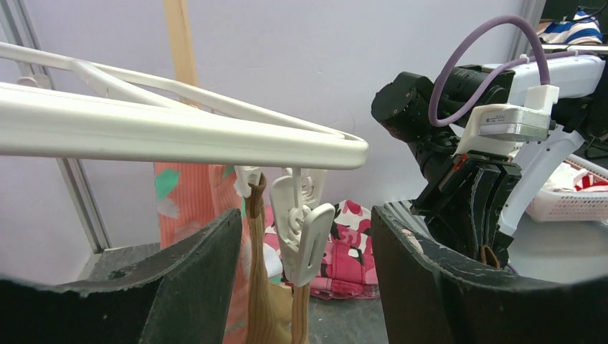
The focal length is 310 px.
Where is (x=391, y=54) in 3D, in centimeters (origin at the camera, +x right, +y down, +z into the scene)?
(18.4, -26.4, 69.0)

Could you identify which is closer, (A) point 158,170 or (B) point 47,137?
(B) point 47,137

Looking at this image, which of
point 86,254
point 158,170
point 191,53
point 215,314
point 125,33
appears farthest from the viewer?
point 86,254

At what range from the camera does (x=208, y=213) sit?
396 mm

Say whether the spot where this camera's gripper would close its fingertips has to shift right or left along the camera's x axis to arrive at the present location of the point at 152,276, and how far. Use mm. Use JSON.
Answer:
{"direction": "left", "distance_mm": 33}

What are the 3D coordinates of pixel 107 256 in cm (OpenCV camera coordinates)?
(-44.2, 18.5, 67.6)

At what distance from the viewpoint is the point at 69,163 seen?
24.47 inches

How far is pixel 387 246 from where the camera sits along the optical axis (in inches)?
4.48

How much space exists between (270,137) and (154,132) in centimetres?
3.6

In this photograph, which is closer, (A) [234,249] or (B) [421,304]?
(B) [421,304]

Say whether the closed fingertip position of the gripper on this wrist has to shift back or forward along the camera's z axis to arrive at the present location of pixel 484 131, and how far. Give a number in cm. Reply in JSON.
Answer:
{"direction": "forward", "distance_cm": 13.7}

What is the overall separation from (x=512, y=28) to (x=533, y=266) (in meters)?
0.544

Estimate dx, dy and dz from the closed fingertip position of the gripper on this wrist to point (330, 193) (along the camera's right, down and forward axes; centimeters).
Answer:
(5.8, 3.4, 66.4)

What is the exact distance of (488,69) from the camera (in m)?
0.392

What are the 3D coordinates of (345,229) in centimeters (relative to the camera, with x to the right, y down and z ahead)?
(8.3, 12.9, 70.9)

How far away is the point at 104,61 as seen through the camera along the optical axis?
1.891 feet

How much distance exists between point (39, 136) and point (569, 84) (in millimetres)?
564

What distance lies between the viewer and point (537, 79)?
0.393 metres

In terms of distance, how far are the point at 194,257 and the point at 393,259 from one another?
2.53 inches

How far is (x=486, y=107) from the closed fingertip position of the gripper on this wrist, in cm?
22.8

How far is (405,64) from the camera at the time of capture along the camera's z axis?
0.706 m

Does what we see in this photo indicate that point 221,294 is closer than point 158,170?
Yes

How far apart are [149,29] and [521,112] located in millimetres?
607

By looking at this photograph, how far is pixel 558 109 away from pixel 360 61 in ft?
1.222

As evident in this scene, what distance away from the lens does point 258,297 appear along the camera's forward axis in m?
0.307

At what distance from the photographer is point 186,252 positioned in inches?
3.52

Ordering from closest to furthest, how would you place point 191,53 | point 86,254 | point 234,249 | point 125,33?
point 234,249 → point 191,53 → point 125,33 → point 86,254
